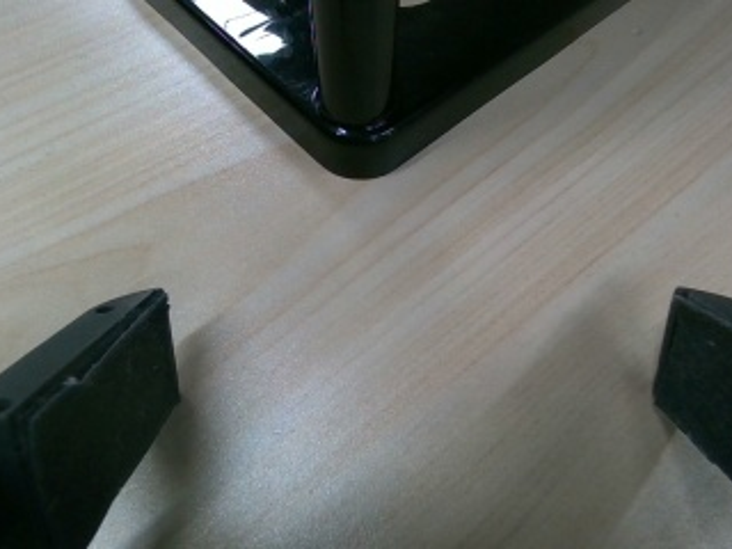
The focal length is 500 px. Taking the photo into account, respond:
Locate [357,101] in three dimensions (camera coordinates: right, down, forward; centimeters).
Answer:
(-0.2, -3.7, 10.6)

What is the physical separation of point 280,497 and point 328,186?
68 mm

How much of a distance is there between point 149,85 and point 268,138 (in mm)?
38

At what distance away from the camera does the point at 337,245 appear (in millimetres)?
112

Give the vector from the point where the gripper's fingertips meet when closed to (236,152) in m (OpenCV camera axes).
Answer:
(-0.042, -0.038, 0.010)

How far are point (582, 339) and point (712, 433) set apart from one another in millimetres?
30

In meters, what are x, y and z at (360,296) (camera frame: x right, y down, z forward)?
(-0.001, 0.005, 0.106)

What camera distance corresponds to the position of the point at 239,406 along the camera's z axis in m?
0.096

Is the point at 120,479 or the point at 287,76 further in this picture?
the point at 287,76

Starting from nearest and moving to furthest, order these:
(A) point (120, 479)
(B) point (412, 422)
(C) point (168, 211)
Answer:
(A) point (120, 479) → (B) point (412, 422) → (C) point (168, 211)

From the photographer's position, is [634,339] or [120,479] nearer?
[120,479]

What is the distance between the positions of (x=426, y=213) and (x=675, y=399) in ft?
0.201

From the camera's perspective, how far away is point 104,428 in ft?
0.216

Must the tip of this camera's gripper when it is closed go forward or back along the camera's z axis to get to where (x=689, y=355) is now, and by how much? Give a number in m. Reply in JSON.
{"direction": "back", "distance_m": 0.035}

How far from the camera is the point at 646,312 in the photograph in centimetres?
10.5

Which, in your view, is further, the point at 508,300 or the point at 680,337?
the point at 508,300

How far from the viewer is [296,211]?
0.116 meters

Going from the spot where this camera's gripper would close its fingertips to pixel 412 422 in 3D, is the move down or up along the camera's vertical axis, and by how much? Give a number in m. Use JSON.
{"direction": "down", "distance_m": 0.021}

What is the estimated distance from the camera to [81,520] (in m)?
0.061

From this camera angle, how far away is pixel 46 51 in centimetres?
13.8

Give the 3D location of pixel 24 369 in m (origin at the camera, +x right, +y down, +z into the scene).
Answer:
(-0.042, 0.012, 0.061)

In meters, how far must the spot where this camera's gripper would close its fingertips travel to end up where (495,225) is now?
0.027

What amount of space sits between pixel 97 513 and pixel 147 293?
3.2cm

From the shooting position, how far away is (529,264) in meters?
0.110

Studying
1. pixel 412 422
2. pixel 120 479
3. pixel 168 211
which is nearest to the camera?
pixel 120 479

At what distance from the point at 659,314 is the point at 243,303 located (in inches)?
3.48

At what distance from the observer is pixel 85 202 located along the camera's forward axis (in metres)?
0.116
